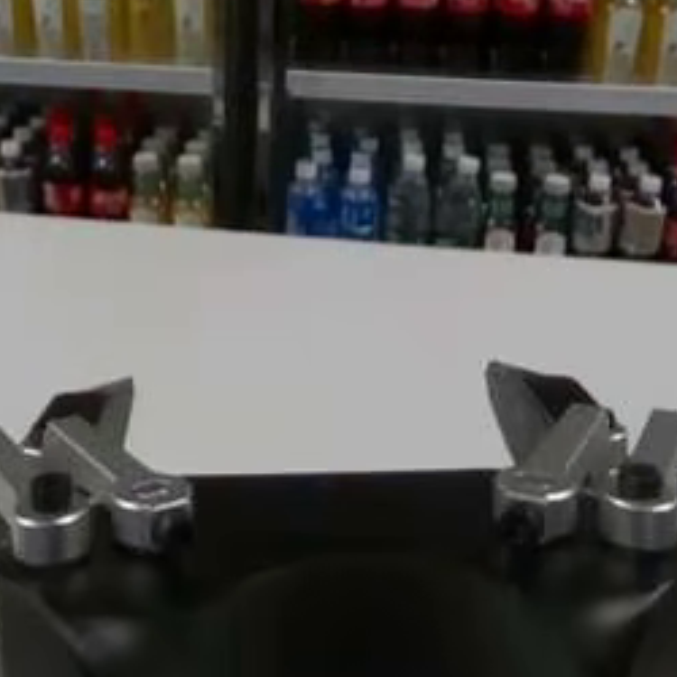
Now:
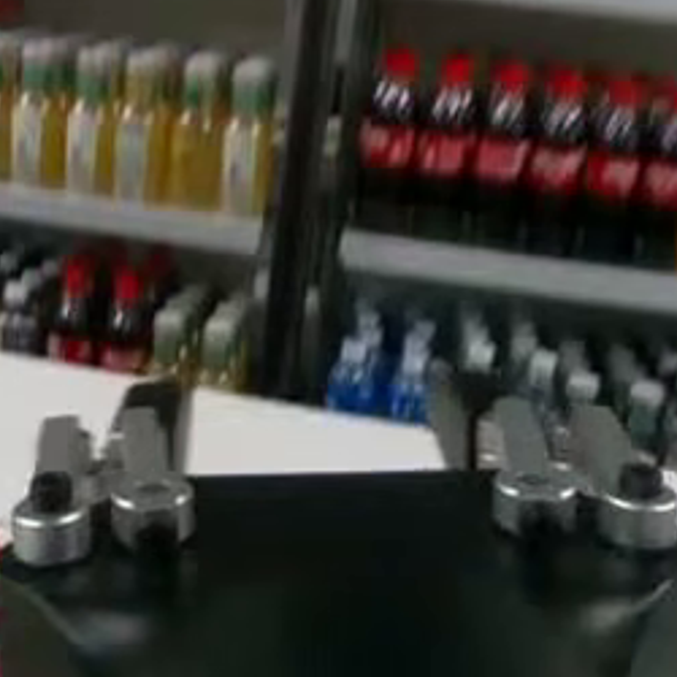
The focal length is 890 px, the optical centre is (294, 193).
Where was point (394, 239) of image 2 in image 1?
[332, 70]
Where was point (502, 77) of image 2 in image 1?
out of view
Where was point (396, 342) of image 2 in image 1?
[344, 159]
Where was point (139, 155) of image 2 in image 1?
[101, 17]
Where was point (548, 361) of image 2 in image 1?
[474, 161]
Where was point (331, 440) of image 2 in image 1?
[238, 243]
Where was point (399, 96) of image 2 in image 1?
out of view
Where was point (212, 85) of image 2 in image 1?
out of view
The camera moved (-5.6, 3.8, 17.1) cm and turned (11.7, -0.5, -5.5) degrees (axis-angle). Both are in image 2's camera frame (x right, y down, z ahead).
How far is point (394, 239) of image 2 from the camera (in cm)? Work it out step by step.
Same point in image 1: (332, 70)
Lens distortion: small
With the camera's turn undone = (332, 70) rotated by (-11.7, 0.5, 5.5) degrees = (342, 257)
Parallax in x = 342 − 394 = -52 px
Pixels from centre = 342 − 294 = 48 px
Depth = (focal length × move right − pixels from centre × move ahead) ÷ parallax = (890 × (-5.6) − 48 × 17.1) ÷ (-52) = (-4984 − 820.8) ÷ (-52) = -5804.8 ÷ (-52) = 111.6 cm
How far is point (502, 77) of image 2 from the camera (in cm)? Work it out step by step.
Same point in image 1: out of view, so can't triangulate
Depth by eye ≈ 115.2 cm
